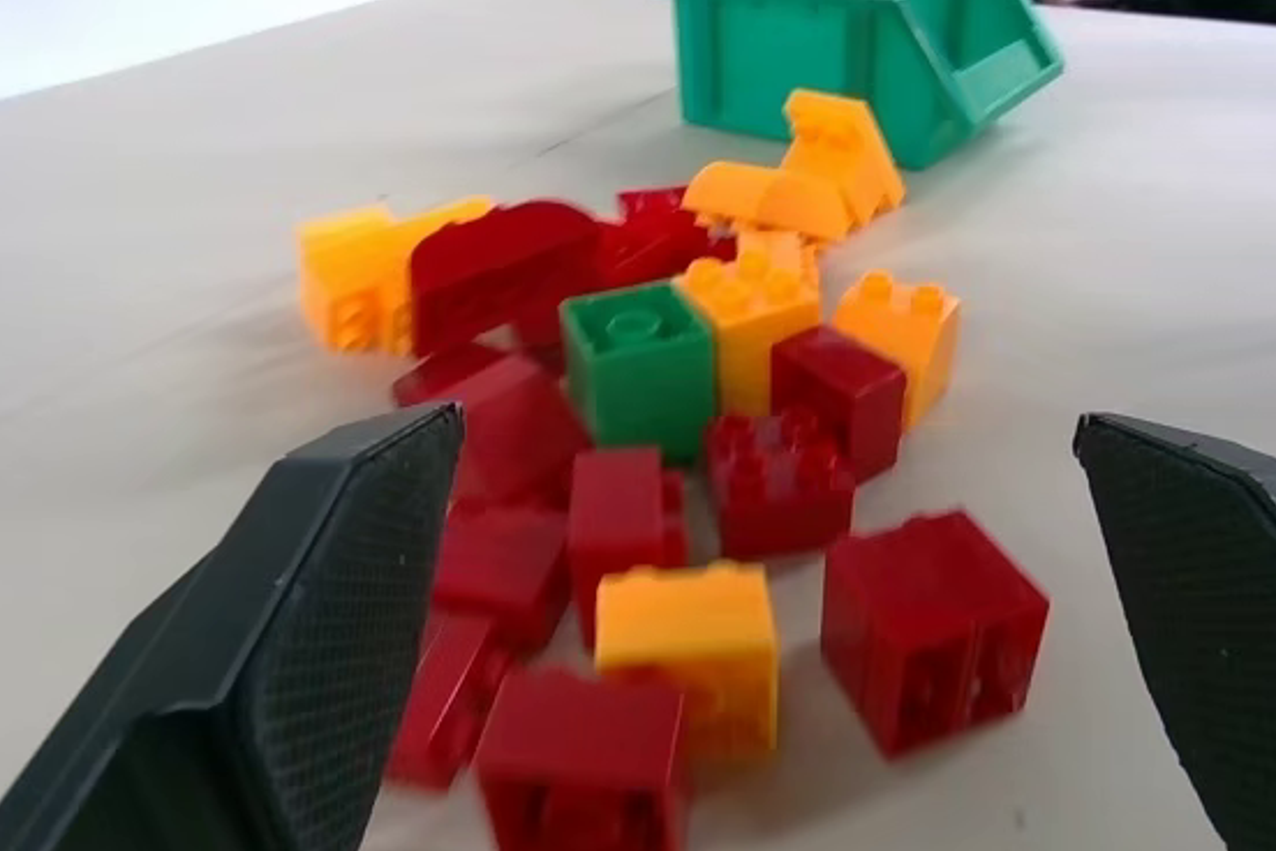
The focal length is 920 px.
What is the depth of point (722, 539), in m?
0.211
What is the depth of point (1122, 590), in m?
0.093
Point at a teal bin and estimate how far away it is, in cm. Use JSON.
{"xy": [874, 49], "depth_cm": 40.6}
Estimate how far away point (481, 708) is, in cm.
16.8
